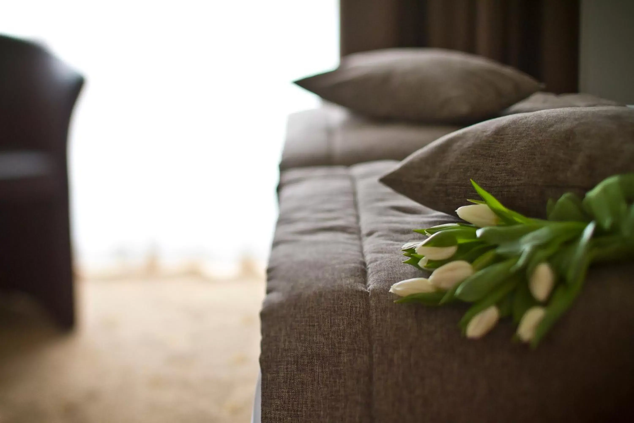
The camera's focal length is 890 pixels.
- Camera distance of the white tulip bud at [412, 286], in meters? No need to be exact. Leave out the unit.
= 0.94
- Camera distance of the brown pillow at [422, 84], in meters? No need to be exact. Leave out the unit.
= 1.77
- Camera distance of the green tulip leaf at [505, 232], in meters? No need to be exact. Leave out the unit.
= 0.92
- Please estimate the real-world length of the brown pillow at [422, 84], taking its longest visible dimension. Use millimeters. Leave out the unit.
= 494
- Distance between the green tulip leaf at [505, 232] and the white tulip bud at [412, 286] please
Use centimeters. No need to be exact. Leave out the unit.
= 11
